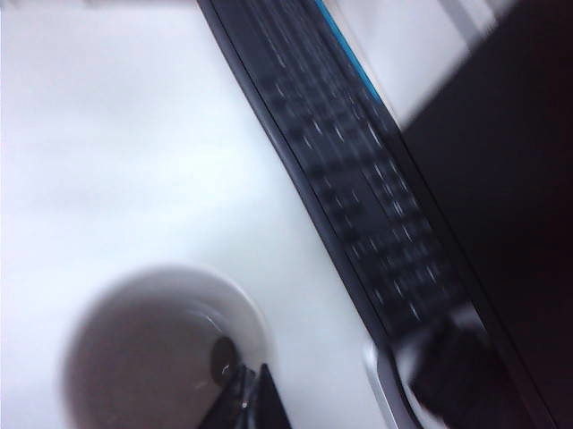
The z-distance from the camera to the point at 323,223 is 34.1 centimetres.
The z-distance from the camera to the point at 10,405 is 23.6 centimetres.
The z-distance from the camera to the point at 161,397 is 24.3 centimetres.
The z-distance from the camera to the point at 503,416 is 30.3 centimetres.
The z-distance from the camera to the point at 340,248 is 33.3 centimetres.
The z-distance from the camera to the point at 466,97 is 25.2 centimetres.
